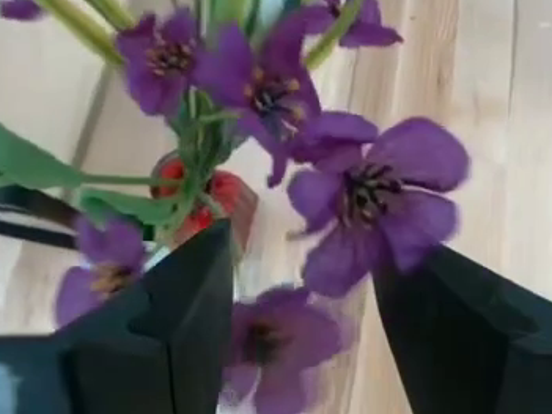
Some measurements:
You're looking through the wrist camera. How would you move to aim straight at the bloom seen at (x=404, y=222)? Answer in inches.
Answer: Shift it 0.6 inches to the right and 0.5 inches up.
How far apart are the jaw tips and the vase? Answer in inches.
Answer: The fingertips are 8.8 inches from the vase.
